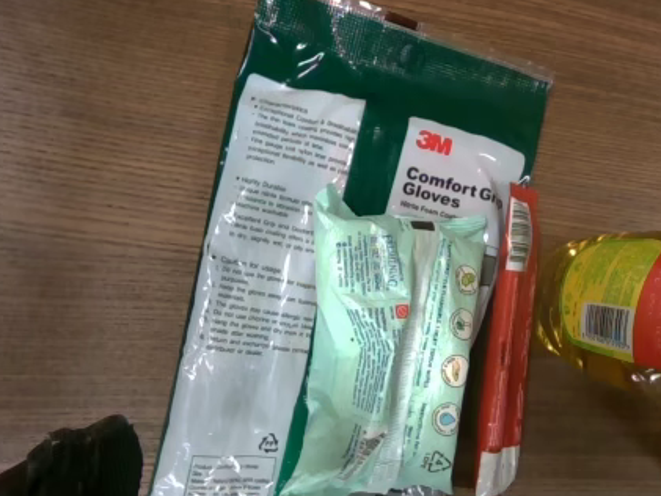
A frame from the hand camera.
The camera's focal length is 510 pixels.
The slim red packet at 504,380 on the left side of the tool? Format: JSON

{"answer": false}

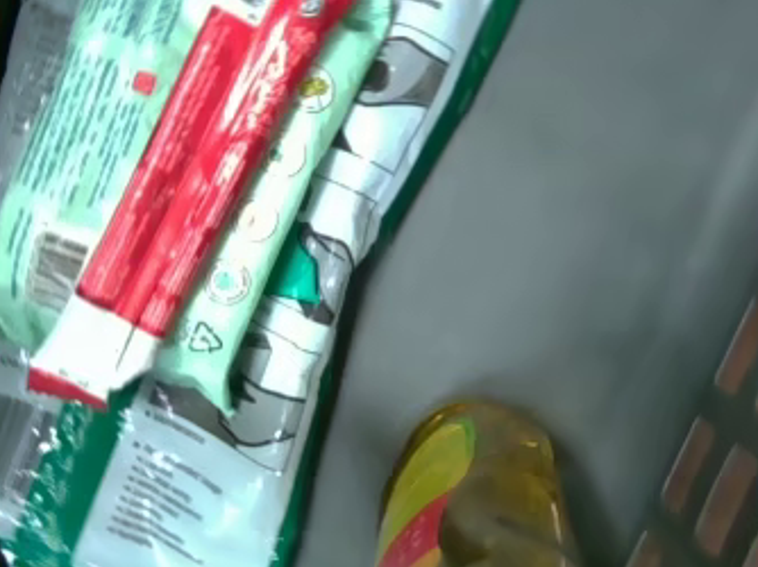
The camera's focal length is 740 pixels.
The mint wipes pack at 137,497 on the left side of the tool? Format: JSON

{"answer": true}

